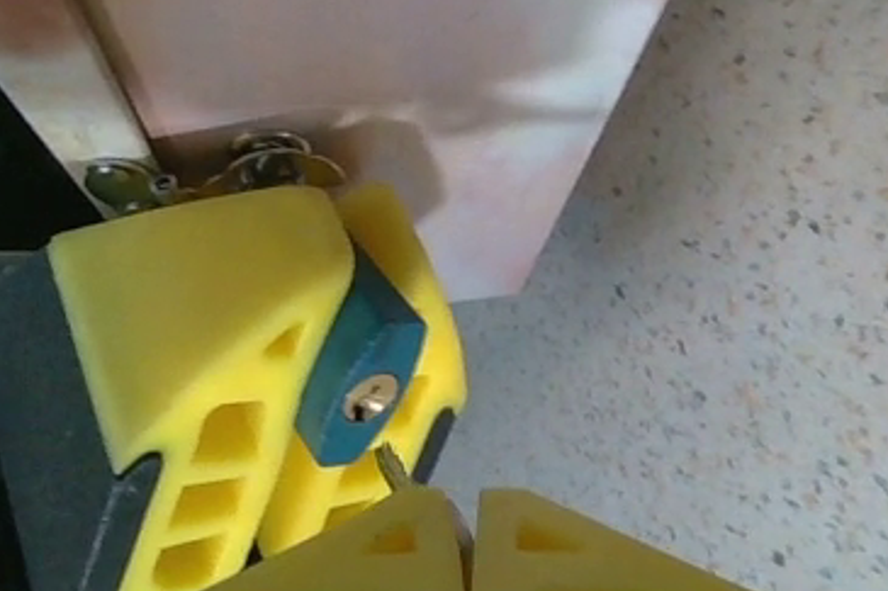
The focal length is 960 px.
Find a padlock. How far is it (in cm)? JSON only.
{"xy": [358, 358], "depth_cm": 12.0}
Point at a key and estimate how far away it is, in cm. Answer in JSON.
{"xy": [392, 468], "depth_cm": 14.3}
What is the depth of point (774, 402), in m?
0.186
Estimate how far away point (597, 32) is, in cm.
12.5
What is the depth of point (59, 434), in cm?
12.4
